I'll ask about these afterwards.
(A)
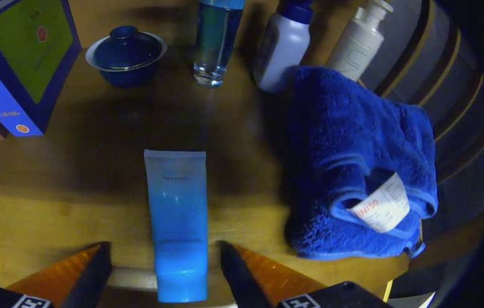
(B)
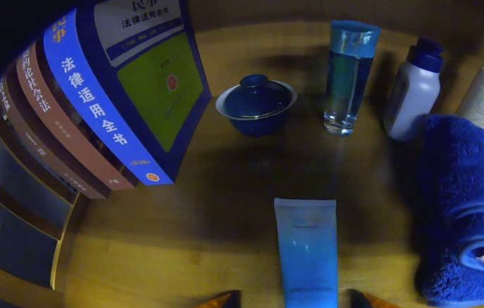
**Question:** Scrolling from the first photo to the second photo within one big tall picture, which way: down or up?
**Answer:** Up.

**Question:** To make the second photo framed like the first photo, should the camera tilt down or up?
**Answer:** Down.

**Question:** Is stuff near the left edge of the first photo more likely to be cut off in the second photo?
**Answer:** No.

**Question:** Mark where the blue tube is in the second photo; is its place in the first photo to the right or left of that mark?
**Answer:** Left.

